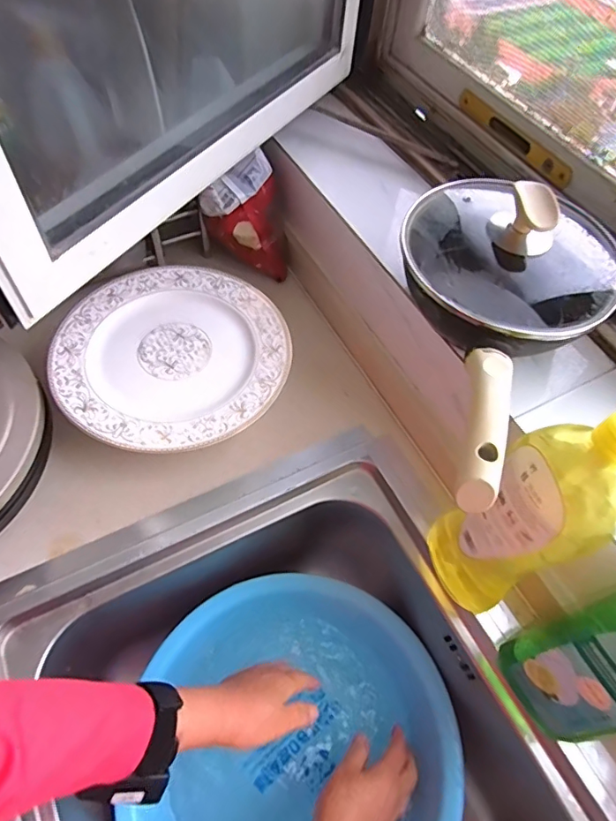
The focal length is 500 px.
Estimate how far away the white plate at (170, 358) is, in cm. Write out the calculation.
Edges: (47, 358), (292, 358)
Actual size ≈ 26.7 cm
Apparent size = 292 − 47 = 245 px
Depth = focal length × actual size ÷ apparent size = 500 × 26.7 ÷ 245 = 54.5 cm
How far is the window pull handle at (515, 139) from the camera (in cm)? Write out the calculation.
Edges: (460, 94), (570, 182)
Actual size ≈ 16.5 cm
Apparent size = √((570 − 460)² + (182 − 94)²) = 141 px
Depth = focal length × actual size ÷ apparent size = 500 × 16.5 ÷ 141 = 58.5 cm
